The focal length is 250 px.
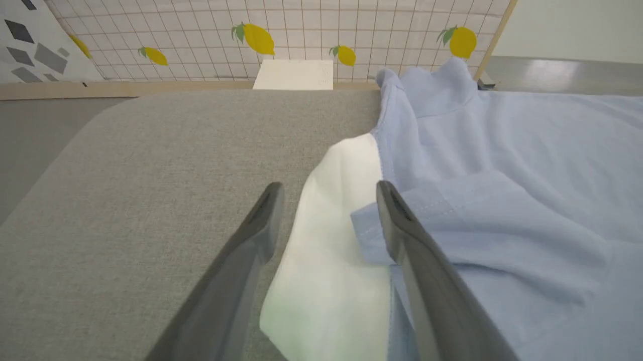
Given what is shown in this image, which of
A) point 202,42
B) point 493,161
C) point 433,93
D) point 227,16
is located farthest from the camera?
point 202,42

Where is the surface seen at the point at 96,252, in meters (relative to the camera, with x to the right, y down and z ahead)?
(-0.165, 0.061, 0.175)

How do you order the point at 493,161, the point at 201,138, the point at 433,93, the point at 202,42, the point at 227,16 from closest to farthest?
the point at 493,161 < the point at 201,138 < the point at 433,93 < the point at 227,16 < the point at 202,42

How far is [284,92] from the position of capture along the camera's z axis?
30.9cm

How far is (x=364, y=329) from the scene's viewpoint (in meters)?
0.14

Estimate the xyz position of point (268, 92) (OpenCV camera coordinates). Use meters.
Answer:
(-0.065, -0.101, 0.310)

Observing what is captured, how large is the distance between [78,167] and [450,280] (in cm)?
33.3

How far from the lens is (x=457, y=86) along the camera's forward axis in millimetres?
278

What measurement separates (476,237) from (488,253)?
0.01m

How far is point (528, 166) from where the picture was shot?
0.21m

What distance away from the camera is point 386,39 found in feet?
2.32

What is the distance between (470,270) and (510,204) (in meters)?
0.05

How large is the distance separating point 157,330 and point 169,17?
0.83 meters

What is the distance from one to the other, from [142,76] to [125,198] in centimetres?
85.2

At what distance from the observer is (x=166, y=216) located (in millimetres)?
192

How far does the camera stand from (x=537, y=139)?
0.24m

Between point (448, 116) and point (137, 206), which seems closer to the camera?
point (137, 206)

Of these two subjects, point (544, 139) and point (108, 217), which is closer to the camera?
point (108, 217)

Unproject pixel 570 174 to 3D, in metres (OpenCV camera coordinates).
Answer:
(0.223, 0.003, 0.206)

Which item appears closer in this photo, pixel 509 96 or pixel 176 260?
pixel 176 260

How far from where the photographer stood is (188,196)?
0.20m

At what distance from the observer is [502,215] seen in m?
0.15

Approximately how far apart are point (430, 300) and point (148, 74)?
105.3cm
